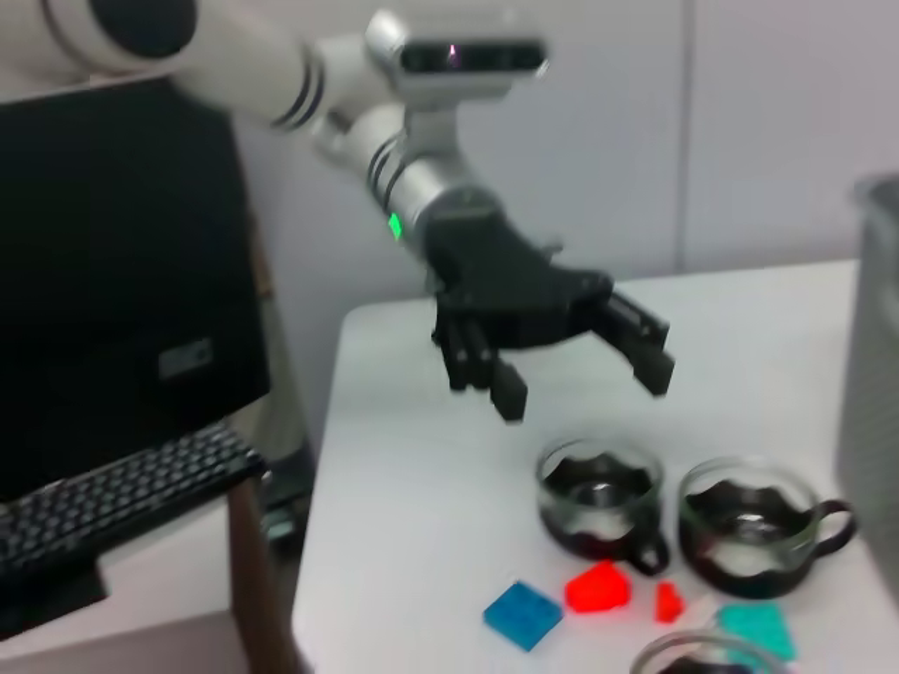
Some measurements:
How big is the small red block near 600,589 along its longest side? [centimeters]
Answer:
3.7 cm.
